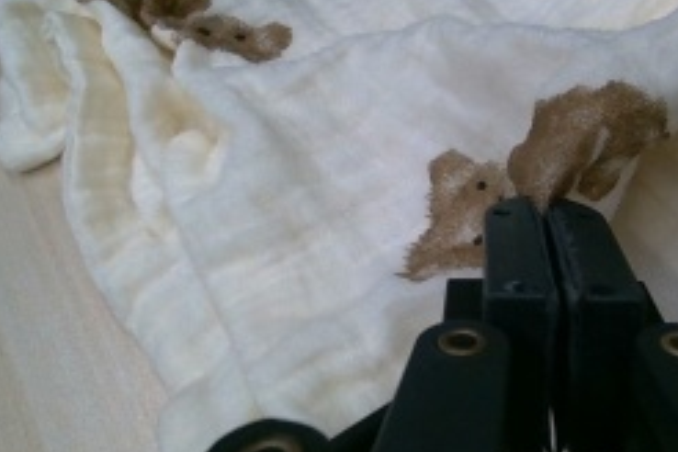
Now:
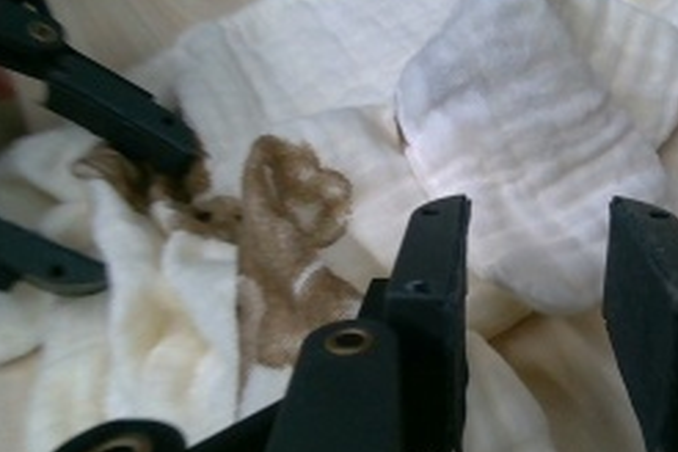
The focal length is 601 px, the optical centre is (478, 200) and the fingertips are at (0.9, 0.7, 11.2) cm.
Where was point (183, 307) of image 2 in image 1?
[198, 97]
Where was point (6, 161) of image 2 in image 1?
out of view
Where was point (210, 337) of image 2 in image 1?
[223, 122]
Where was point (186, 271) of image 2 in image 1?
[195, 72]
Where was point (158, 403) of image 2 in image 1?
[179, 175]
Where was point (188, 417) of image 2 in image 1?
[206, 184]
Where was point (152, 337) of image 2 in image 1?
[171, 129]
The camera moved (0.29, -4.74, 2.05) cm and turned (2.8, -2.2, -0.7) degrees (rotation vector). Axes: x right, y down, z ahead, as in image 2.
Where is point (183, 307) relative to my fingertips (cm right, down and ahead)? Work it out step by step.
Match in image 1: (198, 97)
Lens distortion: small
Corrected for the turn = (198, 97) rotated by (-2.8, 2.2, 0.7) degrees = (229, 125)
Shift in y = 125 - 307 = -182 px
Pixels from centre = 125 - 200 = -75 px
Depth = (focal length * move down - pixels from centre * move ahead) / shift = (601 * (-4.74) - (-75) * 2.05) / (-182) = (-2848.74 - (-153.75)) / (-182) = -2694.99 / (-182) = 14.8 cm
Right of the camera = (x - centre x) * depth / focal length = (183 - 478) * 14.8 / 601 = -7.3 cm
Down from the camera = (y - centre y) * depth / focal length = (307 - 200) * 14.8 / 601 = 2.6 cm
From the fingertips = (right, down, depth) - fingertips = (-7.3, 2.6, 14.8) - (0.9, 0.7, 11.2) = (-8.2, 1.9, 3.6) cm
Between the fingers? no
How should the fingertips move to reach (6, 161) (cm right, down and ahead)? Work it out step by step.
Match in image 1: out of view, so can't triangulate
Depth: about 17.1 cm
Right of the camera: about -13.6 cm
Down from the camera: about -1.1 cm
From the fingertips = (right, down, depth) - fingertips = (-13.6, -1.1, 17.1) - (0.9, 0.7, 11.2) = (-14.5, -1.8, 5.9) cm
Between the fingers? no
